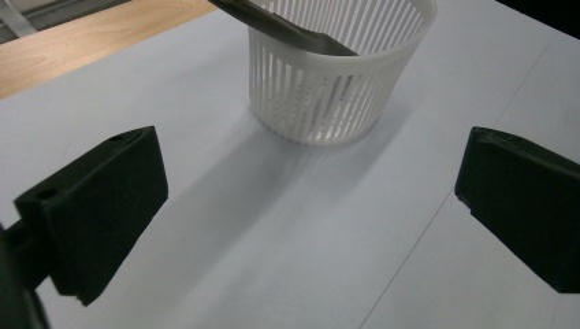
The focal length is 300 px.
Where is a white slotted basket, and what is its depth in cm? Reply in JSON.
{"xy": [320, 93], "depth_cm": 18.5}
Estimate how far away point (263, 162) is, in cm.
22.9
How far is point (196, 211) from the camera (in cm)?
20.1
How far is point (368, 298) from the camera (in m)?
0.185
